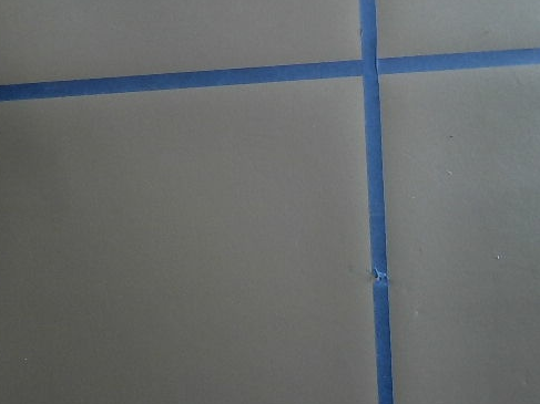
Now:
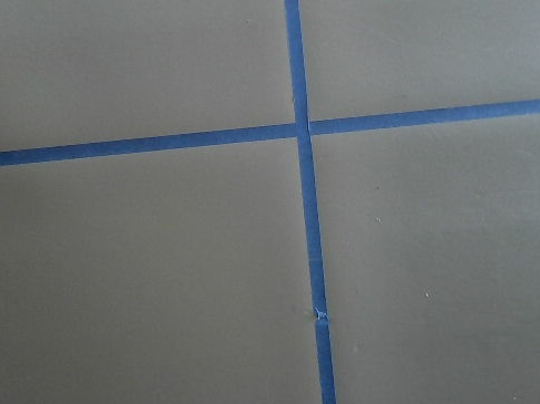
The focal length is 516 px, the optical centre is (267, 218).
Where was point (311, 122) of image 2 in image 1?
[379, 59]
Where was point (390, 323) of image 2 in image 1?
[456, 287]
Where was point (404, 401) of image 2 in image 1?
[465, 370]
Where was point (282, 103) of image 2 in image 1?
[347, 36]
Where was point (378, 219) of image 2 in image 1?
[449, 172]
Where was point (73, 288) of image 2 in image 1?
[110, 237]
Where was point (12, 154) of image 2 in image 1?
[43, 86]
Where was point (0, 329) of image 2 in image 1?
[29, 279]
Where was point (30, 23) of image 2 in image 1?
out of view
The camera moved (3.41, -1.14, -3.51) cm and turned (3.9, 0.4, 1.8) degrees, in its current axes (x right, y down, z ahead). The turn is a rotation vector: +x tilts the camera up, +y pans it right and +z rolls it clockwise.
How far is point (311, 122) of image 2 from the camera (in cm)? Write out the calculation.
In image 1: (379, 59)
Lens distortion: small
Corrected for the turn = (379, 59) rotated by (-3.9, -0.4, -1.8) degrees = (369, 94)
Disparity in x = 369 − 311 = 58 px
Pixels from centre = 369 − 267 = 102 px
Depth = (focal length × move right − pixels from centre × move ahead) ÷ disparity = (516 × 3.41 − 102 × (-3.51)) ÷ 58 = (1759.56 − (-358.02)) ÷ 58 = 2117.58 ÷ 58 = 36.5 cm
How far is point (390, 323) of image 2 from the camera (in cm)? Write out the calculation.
In image 1: (456, 287)
Lens distortion: small
Corrected for the turn = (456, 287) rotated by (-3.9, -0.4, -1.8) degrees = (457, 317)
Disparity in x = 457 − 390 = 67 px
Pixels from centre = 457 − 267 = 190 px
Depth = (focal length × move right − pixels from centre × move ahead) ÷ disparity = (516 × 3.41 − 190 × (-3.51)) ÷ 67 = (1759.56 − (-666.9)) ÷ 67 = 2426.46 ÷ 67 = 36.2 cm
